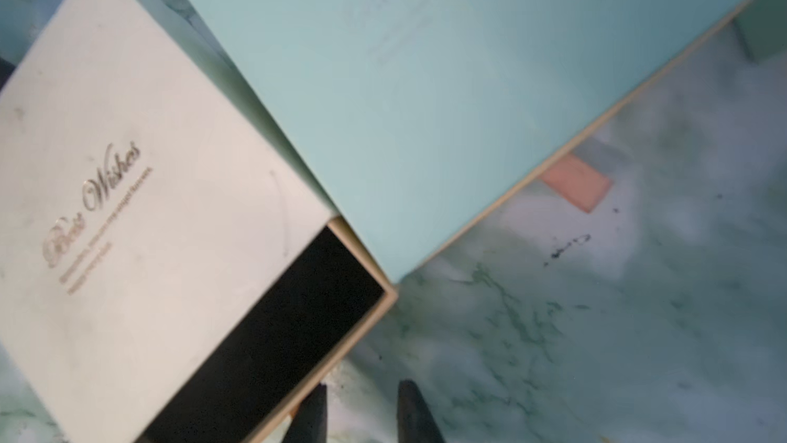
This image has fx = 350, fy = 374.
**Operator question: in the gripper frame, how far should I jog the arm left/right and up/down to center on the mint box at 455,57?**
right: 2.2 centimeters, up: 8.0 centimeters

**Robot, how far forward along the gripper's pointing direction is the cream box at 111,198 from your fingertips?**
approx. 2.2 centimeters

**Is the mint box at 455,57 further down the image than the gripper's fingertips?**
no

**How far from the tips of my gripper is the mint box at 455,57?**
approx. 8.5 centimeters

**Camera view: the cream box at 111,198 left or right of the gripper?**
left

